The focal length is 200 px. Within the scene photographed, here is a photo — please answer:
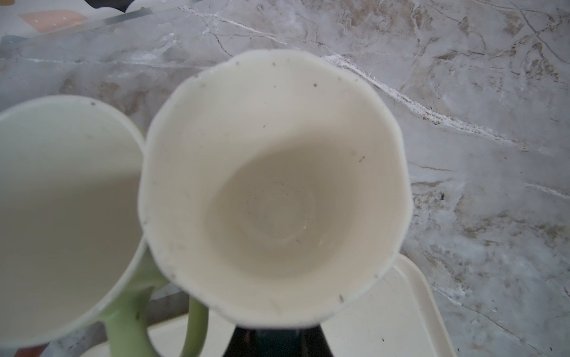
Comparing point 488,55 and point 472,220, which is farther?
point 488,55

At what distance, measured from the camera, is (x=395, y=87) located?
198 mm

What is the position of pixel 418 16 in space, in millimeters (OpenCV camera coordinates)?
(147, -172, 215)

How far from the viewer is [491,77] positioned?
0.200 metres

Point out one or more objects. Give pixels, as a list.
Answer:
- green mug [61,216]

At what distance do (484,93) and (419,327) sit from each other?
0.212m

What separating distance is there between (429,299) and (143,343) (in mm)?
182

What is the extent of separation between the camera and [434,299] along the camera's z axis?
0.160 meters

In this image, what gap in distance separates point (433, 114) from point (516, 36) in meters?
0.130

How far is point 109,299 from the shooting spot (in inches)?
2.58

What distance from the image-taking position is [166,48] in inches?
8.16

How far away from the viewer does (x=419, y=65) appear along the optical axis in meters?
0.203

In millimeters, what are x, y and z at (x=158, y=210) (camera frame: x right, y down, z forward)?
(-38, 7, 62)

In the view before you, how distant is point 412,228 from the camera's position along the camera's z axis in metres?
0.170

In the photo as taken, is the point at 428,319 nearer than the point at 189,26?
Yes

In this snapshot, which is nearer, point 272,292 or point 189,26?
point 272,292

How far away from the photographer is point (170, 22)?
21.4 centimetres

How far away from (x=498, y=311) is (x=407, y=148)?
0.139 metres
